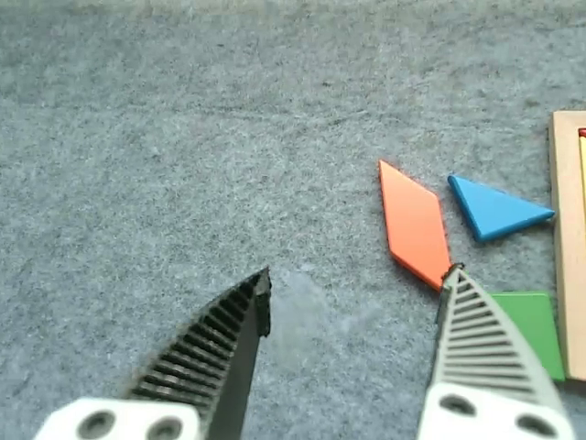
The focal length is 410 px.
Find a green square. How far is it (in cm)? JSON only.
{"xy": [527, 309], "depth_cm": 16.9}
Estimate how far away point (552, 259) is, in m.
0.182
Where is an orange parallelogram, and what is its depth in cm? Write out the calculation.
Position in the image: (416, 233)
Edges: (387, 229), (442, 219)
Span in pixels = sqrt((442 - 387)^2 + (229 - 219)^2) = 56 px
Real span ≈ 2.5 cm
Distance from the camera = focal length * real span / span in pixels = 410 * 2.5 / 56 = 18.3 cm
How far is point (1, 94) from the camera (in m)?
0.299
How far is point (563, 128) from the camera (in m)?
0.193
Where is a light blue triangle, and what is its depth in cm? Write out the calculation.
Position in the image: (495, 214)
Edges: (484, 241), (502, 192)
Span in pixels = sqrt((502 - 484)^2 + (241 - 192)^2) = 52 px
Real span ≈ 2.4 cm
Distance from the camera = focal length * real span / span in pixels = 410 * 2.4 / 52 = 18.9 cm
